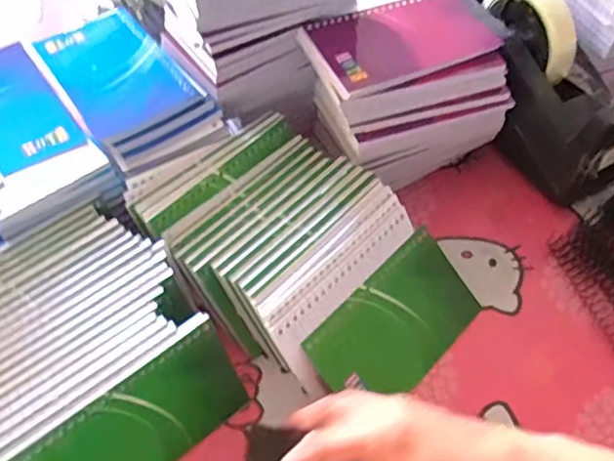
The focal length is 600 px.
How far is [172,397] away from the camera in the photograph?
363mm

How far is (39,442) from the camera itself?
31.9cm

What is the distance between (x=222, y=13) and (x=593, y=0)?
0.301 metres

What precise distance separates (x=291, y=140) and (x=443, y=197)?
5.72 inches

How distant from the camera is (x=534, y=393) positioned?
41.1cm

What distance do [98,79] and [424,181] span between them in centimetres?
27.5

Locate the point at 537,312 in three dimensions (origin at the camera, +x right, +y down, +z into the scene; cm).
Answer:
(17.0, 6.0, 44.5)

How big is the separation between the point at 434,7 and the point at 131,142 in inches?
9.90

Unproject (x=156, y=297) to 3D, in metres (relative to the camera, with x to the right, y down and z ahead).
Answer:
(-0.092, 0.041, 0.367)

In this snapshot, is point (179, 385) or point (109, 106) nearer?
point (179, 385)

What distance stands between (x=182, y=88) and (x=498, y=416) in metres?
0.317

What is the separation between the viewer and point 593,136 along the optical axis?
448 mm

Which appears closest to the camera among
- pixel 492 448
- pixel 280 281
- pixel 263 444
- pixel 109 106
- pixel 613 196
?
pixel 492 448

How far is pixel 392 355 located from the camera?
0.410 m

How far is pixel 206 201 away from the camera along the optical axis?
0.419m

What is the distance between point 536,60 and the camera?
1.566ft

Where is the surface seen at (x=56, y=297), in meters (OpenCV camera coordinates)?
(-0.153, 0.041, 0.367)

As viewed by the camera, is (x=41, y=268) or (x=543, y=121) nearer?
(x=41, y=268)

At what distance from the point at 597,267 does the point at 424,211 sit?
0.455ft

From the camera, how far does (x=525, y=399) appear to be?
0.408 meters

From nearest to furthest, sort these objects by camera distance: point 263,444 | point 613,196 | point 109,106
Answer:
1. point 263,444
2. point 109,106
3. point 613,196

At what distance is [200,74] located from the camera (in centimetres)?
44.9

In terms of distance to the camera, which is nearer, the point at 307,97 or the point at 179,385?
the point at 179,385
